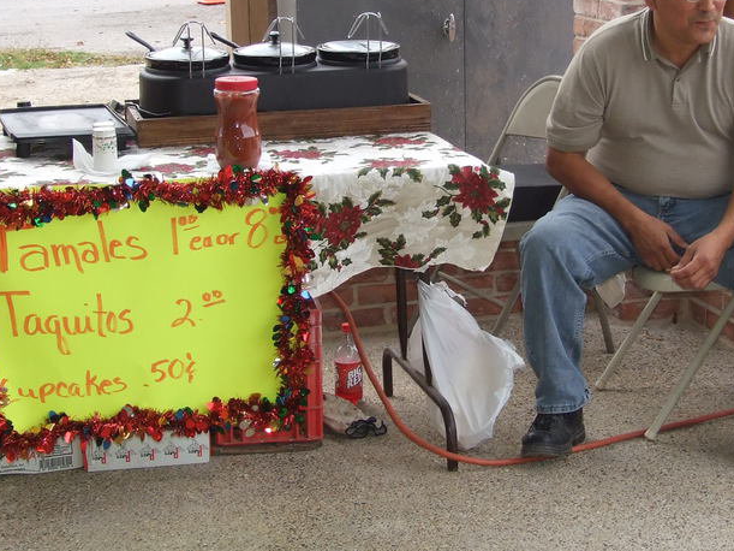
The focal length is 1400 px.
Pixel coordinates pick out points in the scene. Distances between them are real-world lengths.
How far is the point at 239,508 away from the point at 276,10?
2.74 metres

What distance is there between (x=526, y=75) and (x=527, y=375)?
5.54 ft

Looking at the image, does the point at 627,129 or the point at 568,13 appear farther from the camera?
the point at 568,13

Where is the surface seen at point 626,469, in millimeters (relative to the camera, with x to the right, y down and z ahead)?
(693, 519, 3738)

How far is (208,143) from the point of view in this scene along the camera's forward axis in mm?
3916

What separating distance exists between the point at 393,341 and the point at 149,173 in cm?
145

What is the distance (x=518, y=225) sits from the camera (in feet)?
14.6

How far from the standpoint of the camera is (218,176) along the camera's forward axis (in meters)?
3.48

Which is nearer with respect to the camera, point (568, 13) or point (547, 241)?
point (547, 241)

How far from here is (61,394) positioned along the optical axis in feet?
11.6

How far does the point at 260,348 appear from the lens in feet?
11.9

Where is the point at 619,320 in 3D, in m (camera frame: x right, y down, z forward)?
(0.89, 0.16, 4.93)

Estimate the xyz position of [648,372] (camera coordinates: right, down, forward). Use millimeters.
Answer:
(896, 309, 4441)

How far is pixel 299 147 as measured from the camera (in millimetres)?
3855

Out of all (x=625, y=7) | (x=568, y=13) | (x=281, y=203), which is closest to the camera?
(x=281, y=203)

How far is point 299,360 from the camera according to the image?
3621 millimetres

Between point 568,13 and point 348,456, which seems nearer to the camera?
point 348,456

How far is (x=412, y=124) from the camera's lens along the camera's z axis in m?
4.01

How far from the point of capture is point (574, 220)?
3.77 meters

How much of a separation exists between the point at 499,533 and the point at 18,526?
118 centimetres

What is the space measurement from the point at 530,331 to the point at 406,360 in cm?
60

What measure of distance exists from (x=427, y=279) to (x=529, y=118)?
0.68 metres

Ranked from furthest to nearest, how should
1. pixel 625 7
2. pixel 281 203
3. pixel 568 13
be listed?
pixel 568 13
pixel 625 7
pixel 281 203
